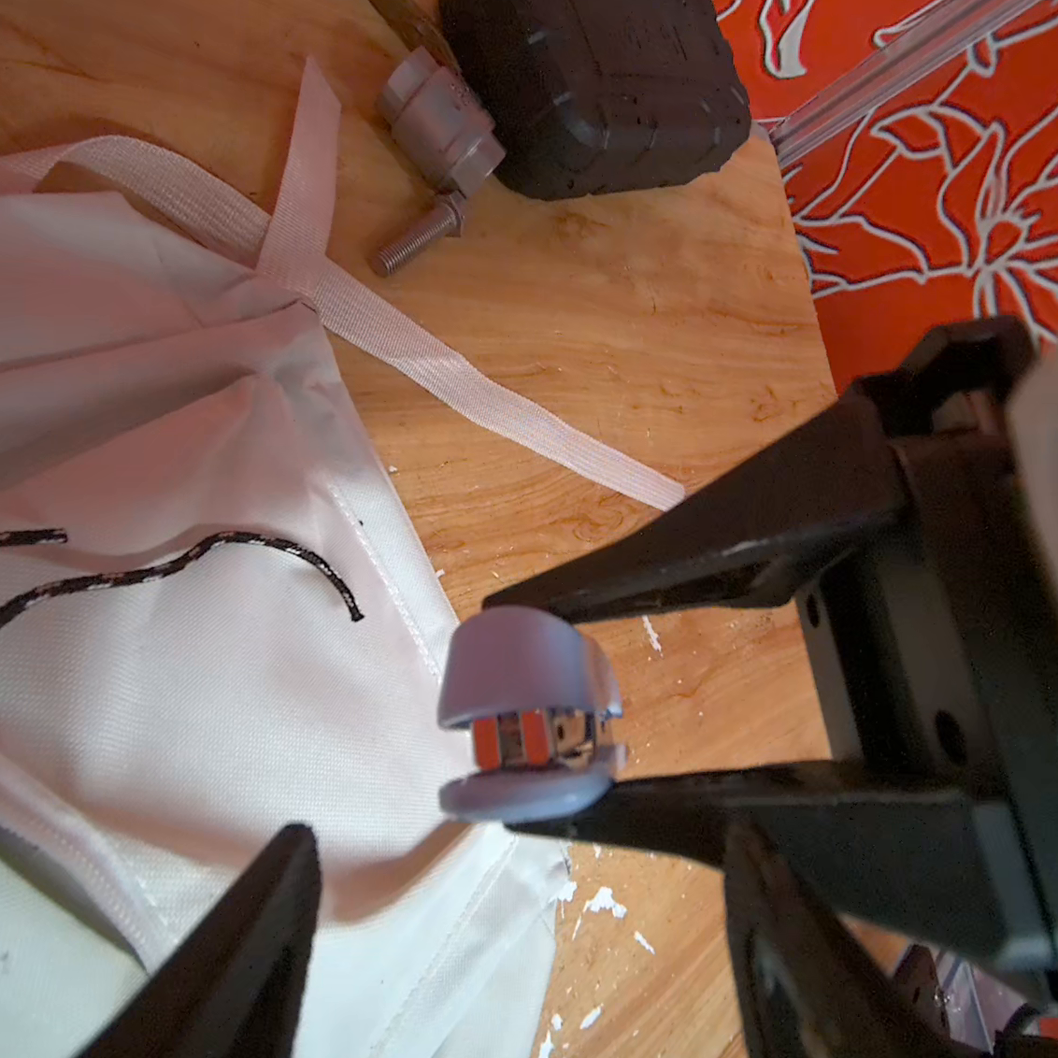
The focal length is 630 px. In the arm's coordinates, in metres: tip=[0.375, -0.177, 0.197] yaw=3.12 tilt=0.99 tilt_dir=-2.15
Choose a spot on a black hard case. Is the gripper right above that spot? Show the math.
Black hard case: pixel (598, 61)
Where the gripper would land: (266, 797)
Offset right in the picture ≈ 0.146 m
Offset up in the picture ≈ 0.359 m
Picture right, in the arm's axes = (cos(yaw), sin(yaw)) = (cos(3.12), sin(3.12)) = (-1.000, 0.022)
Picture up, in the arm's axes = (-sin(yaw), cos(yaw)) = (-0.022, -1.000)
Move = offset right * picture right + offset up * picture up = 0.146 * (-1.000, 0.022) + 0.359 * (-0.022, -1.000) = (-0.154, -0.356) m
New position = tip + move = (0.375, -0.177) + (-0.154, -0.356) = (0.221, -0.533) m
Length of the move = sqrt((-0.154)^2 + (-0.356)^2) = 0.388 m
Lined up (within 0.02 m)? 0.388 >= 0.02, so no
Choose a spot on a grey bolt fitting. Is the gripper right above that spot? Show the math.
Grey bolt fitting: pixel (439, 140)
Where the gripper would land: (266, 797)
Offset right in the picture ≈ 0.064 m
Offset up in the picture ≈ 0.282 m
Picture right, in the arm's axes = (cos(yaw), sin(yaw)) = (cos(3.12), sin(3.12)) = (-1.000, 0.022)
Picture up, in the arm's axes = (-sin(yaw), cos(yaw)) = (-0.022, -1.000)
Move = offset right * picture right + offset up * picture up = 0.064 * (-1.000, 0.022) + 0.282 * (-0.022, -1.000) = (-0.070, -0.281) m
New position = tip + move = (0.375, -0.177) + (-0.070, -0.281) = (0.305, -0.458) m
Length of the move = sqrt((-0.070)^2 + (-0.281)^2) = 0.290 m
Lined up (within 0.02 m)? 0.290 >= 0.02, so no
